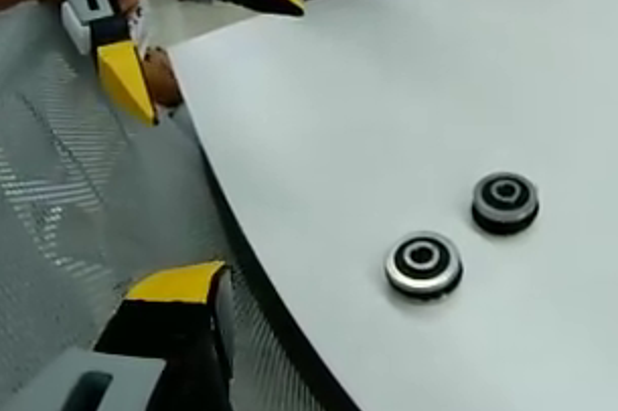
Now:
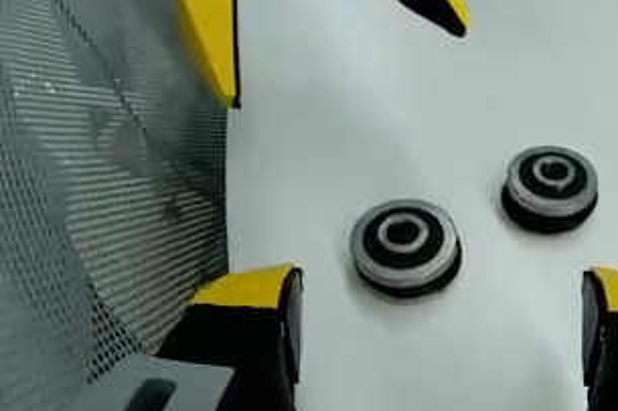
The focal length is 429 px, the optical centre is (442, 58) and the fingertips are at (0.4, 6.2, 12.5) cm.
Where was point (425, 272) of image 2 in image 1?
[443, 279]
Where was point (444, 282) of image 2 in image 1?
[455, 283]
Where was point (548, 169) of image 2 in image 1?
[501, 189]
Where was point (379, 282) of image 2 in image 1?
[410, 290]
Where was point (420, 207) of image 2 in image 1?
[426, 235]
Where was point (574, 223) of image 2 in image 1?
[526, 224]
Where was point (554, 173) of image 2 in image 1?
[506, 191]
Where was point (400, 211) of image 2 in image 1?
[414, 241]
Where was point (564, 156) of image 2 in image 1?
[510, 179]
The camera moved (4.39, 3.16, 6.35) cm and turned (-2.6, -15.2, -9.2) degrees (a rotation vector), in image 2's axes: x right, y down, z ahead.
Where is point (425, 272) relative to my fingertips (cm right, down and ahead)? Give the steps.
In image 1: (443, 279)
Lens distortion: large, but it mostly cancels out here
Corrected for the turn = (443, 279) rotated by (2.6, 15.2, 9.2) degrees = (523, 267)
Shift in x = 523 - 425 = 98 px
Pixels from centre = 523 - 442 = 81 px
Depth = (focal length · move right - pixels from centre · move ahead) / shift = (429 · 4.39 - 81 · 6.35) / 98 = (1883.31 - 514.35) / 98 = 1368.96 / 98 = 14.0 cm
Right of the camera ≈ -0.6 cm
Down from the camera ≈ 7.7 cm
Offset = (right, down, depth) - fingertips = (-0.6, 7.7, 14.0) - (0.4, 6.2, 12.5) = (-1.0, 1.5, 1.5) cm
Between the fingers? maybe
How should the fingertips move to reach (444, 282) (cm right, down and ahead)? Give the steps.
In image 1: (455, 283)
Lens distortion: large, but it mostly cancels out here
Corrected for the turn = (455, 283) rotated by (2.6, 15.2, 9.2) degrees = (535, 274)
Shift in x = 535 - 444 = 91 px
Pixels from centre = 535 - 442 = 93 px
Depth = (focal length · move right - pixels from centre · move ahead) / shift = (429 · 4.39 - 93 · 6.35) / 91 = (1883.31 - 590.55) / 91 = 1292.76 / 91 = 14.2 cm
Right of the camera ≈ 0.1 cm
Down from the camera ≈ 8.2 cm
Offset = (right, down, depth) - fingertips = (0.1, 8.2, 14.2) - (0.4, 6.2, 12.5) = (-0.3, 2.0, 1.7) cm
Between the fingers? no
